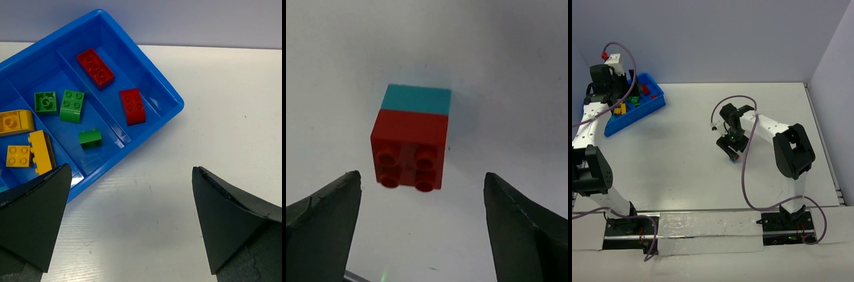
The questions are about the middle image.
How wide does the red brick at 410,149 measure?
approximately 3.2 cm
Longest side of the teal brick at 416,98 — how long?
approximately 3.1 cm
